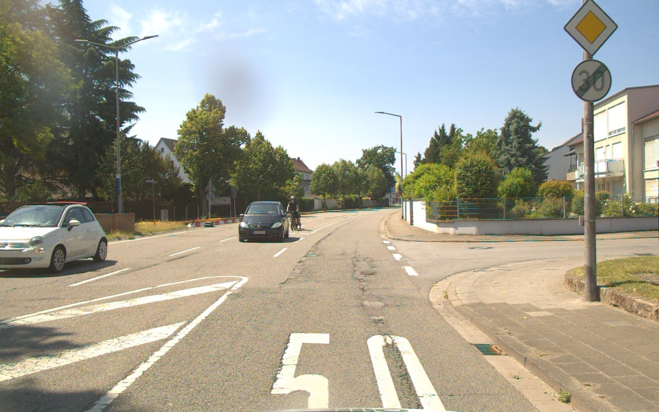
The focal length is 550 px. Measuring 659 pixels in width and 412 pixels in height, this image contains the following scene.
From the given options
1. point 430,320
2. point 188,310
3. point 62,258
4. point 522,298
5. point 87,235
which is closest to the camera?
point 430,320

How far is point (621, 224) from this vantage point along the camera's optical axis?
23262 millimetres

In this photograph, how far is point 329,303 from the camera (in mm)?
8710

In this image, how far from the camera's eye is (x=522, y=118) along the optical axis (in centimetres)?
7102

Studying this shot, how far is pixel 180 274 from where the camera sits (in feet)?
39.3

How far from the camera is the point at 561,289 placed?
9084 millimetres

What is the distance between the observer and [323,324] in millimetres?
7179

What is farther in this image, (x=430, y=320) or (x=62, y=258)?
(x=62, y=258)

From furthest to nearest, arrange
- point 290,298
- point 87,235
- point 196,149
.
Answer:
point 196,149 → point 87,235 → point 290,298

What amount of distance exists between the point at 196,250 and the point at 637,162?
3635 cm

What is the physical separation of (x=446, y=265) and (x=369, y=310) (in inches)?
225

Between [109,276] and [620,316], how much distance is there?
9736 mm

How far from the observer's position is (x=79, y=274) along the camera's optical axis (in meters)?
12.1

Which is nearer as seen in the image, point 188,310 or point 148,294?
point 188,310

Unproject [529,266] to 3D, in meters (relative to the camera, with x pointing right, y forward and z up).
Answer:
(4.35, 12.40, -1.36)

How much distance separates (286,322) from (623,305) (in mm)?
4584

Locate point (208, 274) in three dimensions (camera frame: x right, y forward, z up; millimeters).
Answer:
(-2728, 11993, -1489)

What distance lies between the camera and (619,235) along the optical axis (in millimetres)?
21376

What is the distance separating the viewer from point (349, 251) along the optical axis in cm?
1762

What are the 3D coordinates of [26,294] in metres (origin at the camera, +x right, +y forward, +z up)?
(-5.29, 9.51, -1.50)

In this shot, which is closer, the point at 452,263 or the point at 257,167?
the point at 452,263

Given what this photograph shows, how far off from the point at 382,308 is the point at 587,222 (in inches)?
700

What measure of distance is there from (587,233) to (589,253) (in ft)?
28.5
